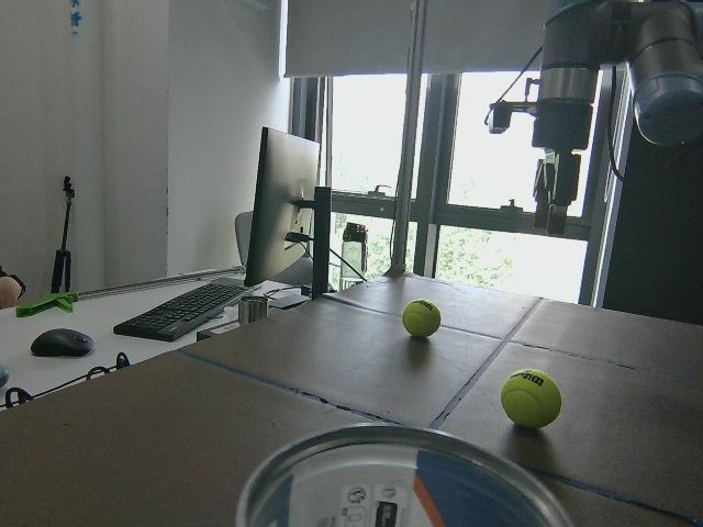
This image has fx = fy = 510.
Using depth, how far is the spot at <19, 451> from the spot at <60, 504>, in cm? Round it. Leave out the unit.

10

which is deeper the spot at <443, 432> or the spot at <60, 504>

spot at <443, 432>

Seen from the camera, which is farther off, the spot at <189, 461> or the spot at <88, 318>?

spot at <88, 318>

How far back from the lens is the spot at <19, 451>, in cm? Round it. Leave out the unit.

48

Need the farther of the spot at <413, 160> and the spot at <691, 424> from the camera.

spot at <413, 160>

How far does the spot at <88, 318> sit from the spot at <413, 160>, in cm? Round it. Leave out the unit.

88

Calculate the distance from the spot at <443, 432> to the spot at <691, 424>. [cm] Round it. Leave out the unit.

32

